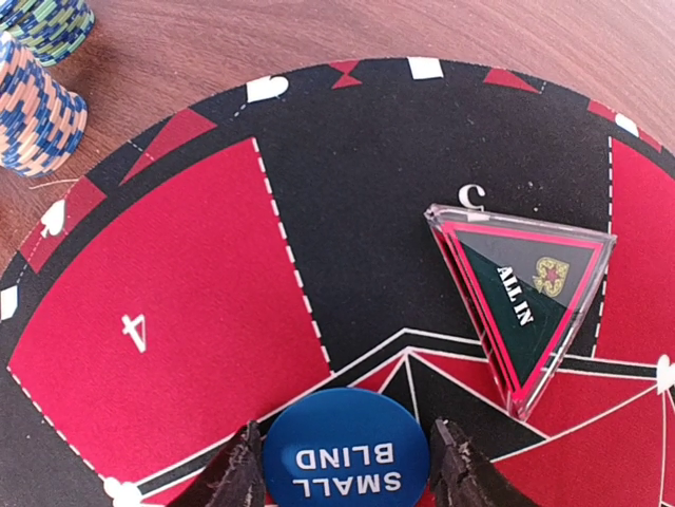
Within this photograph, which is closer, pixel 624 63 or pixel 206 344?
pixel 206 344

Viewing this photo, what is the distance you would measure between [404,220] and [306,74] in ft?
0.20

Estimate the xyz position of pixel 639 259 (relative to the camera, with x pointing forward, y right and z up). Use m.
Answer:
(0.105, 0.114, -0.003)

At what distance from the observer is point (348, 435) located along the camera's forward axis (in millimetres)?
89

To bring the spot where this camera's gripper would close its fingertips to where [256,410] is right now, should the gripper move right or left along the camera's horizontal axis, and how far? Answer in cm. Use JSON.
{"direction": "left", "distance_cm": 2.7}

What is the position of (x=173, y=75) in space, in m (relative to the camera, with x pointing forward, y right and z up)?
(0.119, -0.067, 0.069)

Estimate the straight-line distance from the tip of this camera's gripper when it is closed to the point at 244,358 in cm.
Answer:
3.9

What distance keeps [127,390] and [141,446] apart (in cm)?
1.9

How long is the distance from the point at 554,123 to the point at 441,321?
0.09 metres

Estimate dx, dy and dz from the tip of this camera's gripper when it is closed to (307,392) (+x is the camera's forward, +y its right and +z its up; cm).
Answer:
(0.5, -1.2, 1.4)

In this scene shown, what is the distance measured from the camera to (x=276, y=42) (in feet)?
0.40

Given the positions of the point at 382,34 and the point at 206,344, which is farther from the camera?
the point at 382,34

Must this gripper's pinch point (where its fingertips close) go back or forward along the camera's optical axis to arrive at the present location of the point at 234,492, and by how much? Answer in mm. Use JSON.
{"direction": "back", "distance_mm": 30}

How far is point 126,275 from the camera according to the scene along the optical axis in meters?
0.10

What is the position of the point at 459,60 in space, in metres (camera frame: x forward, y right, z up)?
(0.121, 0.045, 0.074)

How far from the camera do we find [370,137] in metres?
0.11

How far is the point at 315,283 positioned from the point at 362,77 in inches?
2.87

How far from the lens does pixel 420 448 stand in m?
0.09

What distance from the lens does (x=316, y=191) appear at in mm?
108

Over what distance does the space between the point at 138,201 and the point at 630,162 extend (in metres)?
0.19

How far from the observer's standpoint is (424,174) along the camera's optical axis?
0.11 metres

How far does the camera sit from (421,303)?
102mm

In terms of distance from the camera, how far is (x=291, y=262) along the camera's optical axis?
104mm

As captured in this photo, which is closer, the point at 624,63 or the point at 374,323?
the point at 374,323

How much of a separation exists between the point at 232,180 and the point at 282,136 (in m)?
0.02
